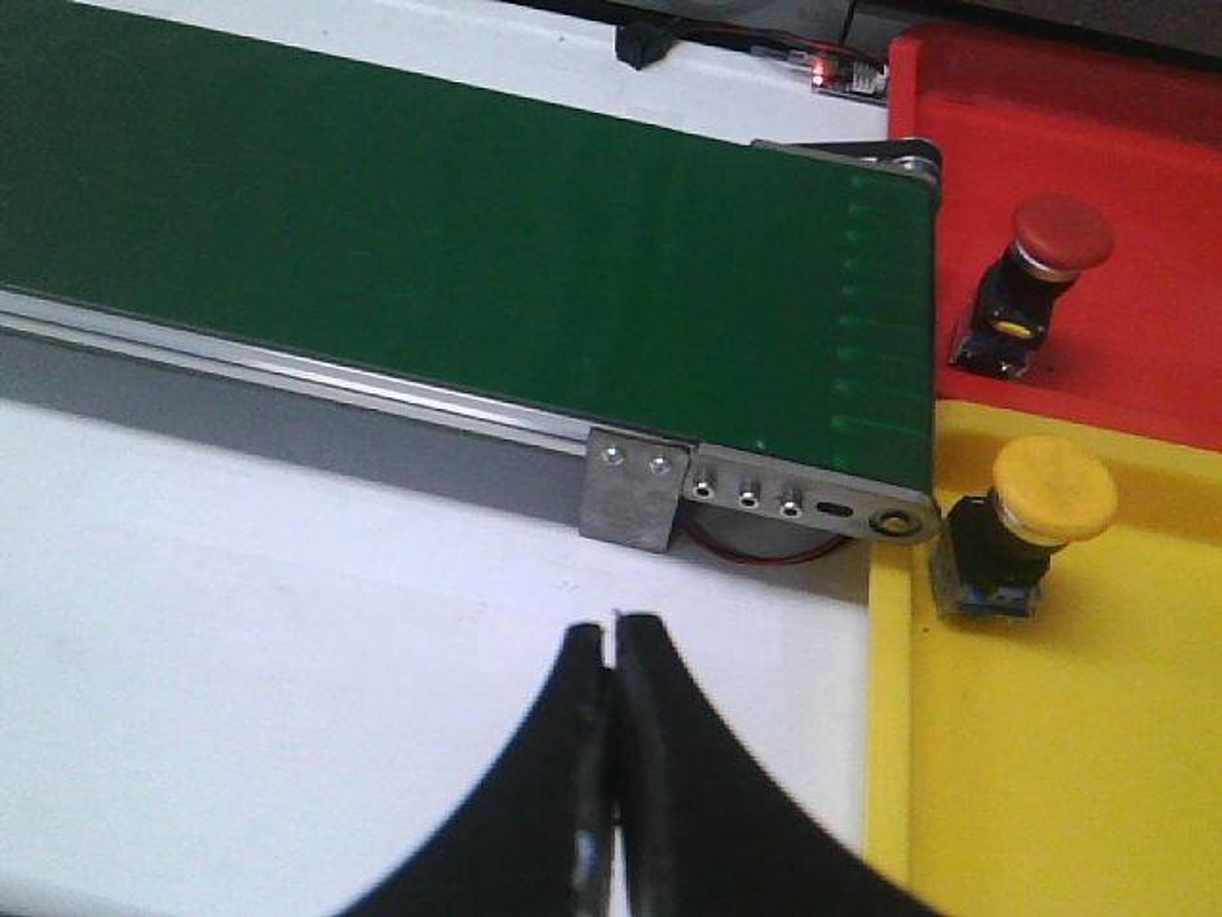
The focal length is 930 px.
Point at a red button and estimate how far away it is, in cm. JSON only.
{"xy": [1062, 230], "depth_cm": 36.1}
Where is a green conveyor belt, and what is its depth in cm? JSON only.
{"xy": [558, 258], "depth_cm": 34.1}
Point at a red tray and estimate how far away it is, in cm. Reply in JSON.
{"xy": [1028, 115], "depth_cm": 51.8}
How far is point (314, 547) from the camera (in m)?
0.346
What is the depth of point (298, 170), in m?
0.355
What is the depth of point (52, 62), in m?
0.373
